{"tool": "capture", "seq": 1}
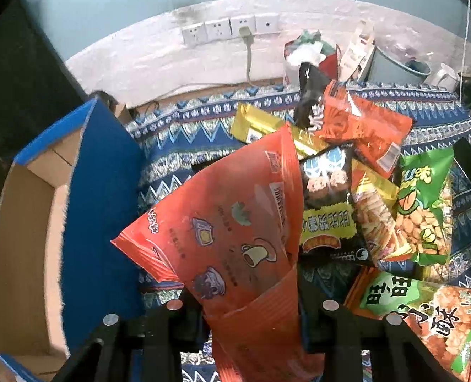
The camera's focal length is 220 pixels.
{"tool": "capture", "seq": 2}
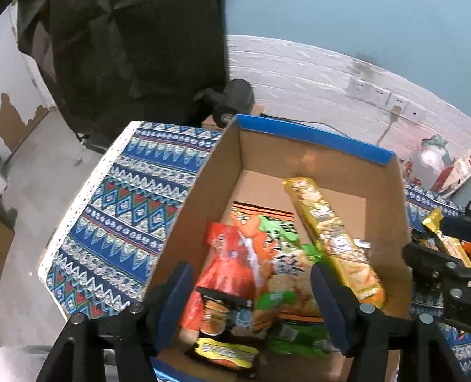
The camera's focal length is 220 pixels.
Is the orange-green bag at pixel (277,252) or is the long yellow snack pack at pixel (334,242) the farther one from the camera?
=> the long yellow snack pack
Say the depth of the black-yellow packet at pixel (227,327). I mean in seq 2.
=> 18.3 cm
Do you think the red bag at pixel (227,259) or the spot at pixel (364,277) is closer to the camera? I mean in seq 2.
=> the spot at pixel (364,277)
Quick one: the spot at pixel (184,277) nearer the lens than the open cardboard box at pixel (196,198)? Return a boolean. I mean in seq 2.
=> true
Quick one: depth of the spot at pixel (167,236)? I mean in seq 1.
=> 8.2 cm
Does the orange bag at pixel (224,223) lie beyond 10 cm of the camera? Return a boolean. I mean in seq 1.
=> false
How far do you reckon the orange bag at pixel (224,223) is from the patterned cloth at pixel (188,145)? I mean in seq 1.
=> 20.4 cm
